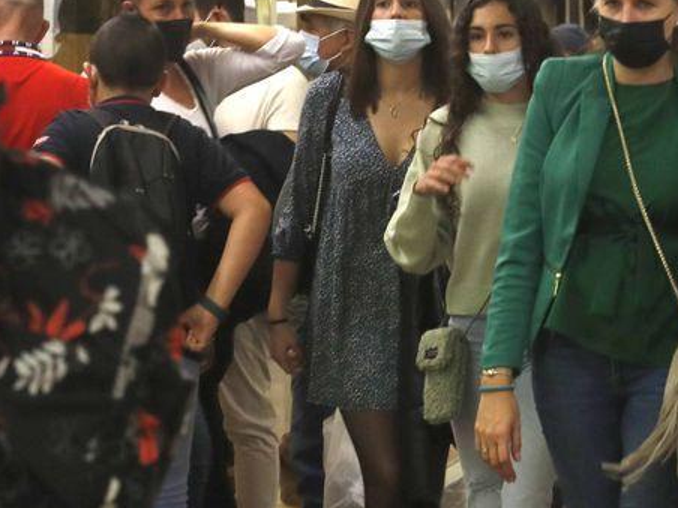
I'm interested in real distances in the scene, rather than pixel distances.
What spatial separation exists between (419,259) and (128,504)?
2913mm

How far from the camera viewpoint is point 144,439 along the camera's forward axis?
2.40 metres

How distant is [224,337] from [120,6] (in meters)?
0.89

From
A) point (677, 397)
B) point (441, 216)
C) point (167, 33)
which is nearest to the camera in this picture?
point (677, 397)

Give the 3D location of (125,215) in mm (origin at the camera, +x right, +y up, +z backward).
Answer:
(-210, 38, -2397)

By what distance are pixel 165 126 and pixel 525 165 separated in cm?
105

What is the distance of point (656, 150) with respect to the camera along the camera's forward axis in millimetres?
4599

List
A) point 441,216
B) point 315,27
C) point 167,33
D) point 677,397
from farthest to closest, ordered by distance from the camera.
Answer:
point 315,27 → point 167,33 → point 441,216 → point 677,397

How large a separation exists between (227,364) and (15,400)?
13.1 feet

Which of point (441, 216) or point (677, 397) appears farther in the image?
point (441, 216)

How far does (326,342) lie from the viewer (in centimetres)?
548

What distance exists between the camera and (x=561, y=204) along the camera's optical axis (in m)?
4.60

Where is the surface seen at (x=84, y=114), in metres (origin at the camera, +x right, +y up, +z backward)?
(-0.57, 0.31, -5.42)

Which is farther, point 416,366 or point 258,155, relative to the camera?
point 258,155

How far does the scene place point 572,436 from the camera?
15.0 ft

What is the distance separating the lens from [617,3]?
4630 mm

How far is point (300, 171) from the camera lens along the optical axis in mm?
5645

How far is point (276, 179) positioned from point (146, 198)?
3.61 feet

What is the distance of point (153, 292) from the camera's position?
2387mm

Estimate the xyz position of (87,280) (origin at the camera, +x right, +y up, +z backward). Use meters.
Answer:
(-0.24, -0.03, -2.37)

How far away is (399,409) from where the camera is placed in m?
5.40

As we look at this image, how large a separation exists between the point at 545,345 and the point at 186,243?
1172 millimetres
